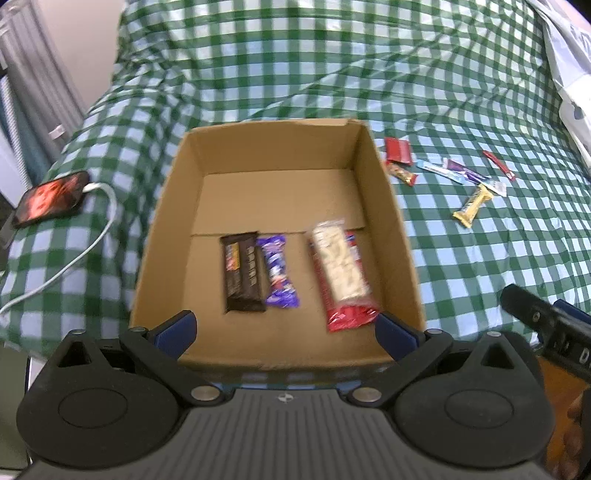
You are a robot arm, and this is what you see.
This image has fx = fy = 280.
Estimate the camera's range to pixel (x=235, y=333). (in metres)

0.32 metres.

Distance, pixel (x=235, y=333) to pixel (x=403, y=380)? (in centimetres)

28 centimetres.

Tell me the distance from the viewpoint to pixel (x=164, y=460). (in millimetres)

35 millimetres.

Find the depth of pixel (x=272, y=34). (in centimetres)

48 centimetres.

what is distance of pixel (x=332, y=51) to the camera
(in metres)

0.50 metres.

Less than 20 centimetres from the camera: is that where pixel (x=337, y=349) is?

Nope.

